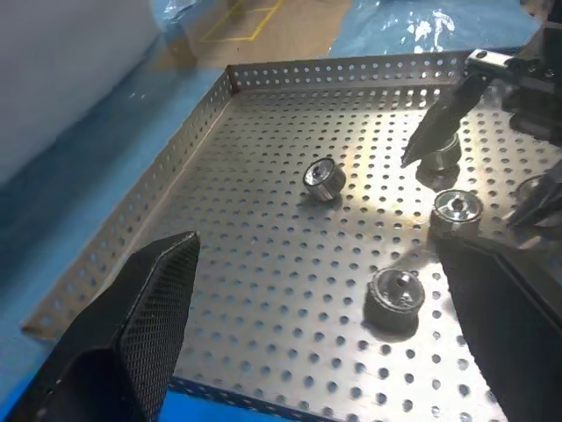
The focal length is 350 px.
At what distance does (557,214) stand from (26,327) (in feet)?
1.35

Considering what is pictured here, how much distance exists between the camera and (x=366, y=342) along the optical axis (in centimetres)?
23.1

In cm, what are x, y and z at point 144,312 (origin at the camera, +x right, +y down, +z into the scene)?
(-2.7, 1.9, 6.7)

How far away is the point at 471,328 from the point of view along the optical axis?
8.5 cm

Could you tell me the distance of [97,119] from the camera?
54.7 cm

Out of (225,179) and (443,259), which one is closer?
(443,259)

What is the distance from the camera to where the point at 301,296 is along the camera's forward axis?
266 millimetres

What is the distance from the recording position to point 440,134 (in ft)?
0.77

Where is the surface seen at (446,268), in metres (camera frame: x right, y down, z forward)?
(0.048, 0.016, 0.099)

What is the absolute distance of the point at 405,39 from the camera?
19.87 inches

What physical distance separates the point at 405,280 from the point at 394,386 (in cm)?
6.7

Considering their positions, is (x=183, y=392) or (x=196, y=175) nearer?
(x=183, y=392)

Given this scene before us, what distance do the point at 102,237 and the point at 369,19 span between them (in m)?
0.55

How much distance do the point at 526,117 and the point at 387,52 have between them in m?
0.32

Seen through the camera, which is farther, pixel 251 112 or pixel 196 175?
pixel 251 112

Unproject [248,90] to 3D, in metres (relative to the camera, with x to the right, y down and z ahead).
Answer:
(-0.050, -0.183, 0.512)

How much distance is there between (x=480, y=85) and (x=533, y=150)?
0.466 feet

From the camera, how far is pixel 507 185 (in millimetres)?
293

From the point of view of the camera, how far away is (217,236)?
1.084 feet

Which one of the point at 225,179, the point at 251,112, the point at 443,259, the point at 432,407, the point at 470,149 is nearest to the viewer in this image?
the point at 443,259

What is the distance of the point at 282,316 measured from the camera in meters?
0.26

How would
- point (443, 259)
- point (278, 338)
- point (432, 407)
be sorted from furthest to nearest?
1. point (278, 338)
2. point (432, 407)
3. point (443, 259)

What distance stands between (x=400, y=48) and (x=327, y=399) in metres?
0.47
